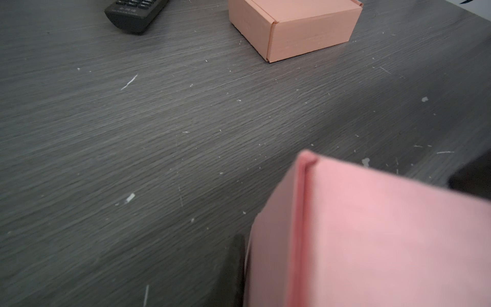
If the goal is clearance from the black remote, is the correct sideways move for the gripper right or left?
Right
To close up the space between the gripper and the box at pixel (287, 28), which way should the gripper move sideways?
Right
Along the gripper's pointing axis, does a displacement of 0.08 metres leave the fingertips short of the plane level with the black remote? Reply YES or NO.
YES
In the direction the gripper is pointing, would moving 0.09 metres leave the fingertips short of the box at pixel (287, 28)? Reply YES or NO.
YES
